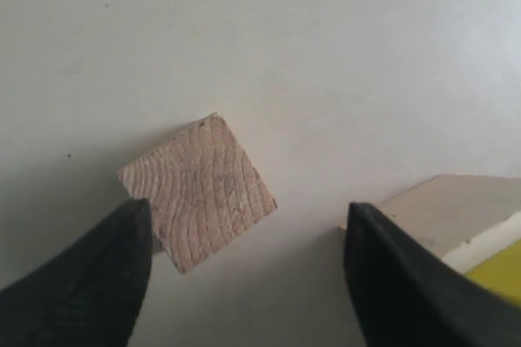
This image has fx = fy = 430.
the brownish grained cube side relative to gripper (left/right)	left
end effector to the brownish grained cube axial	5 centimetres
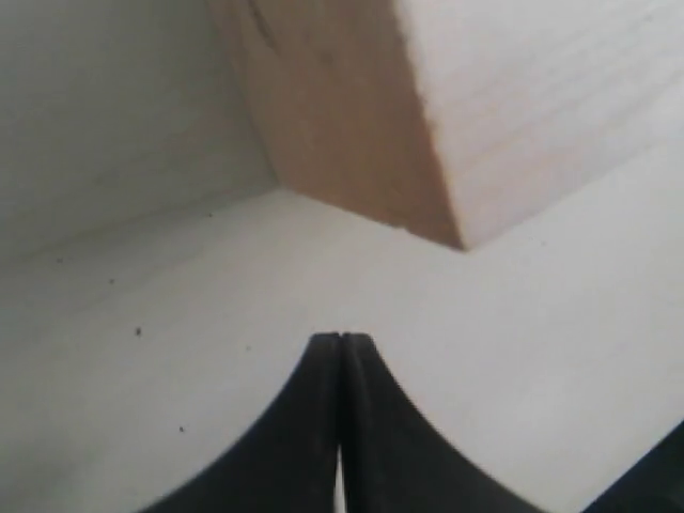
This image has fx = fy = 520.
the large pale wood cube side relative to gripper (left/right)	right
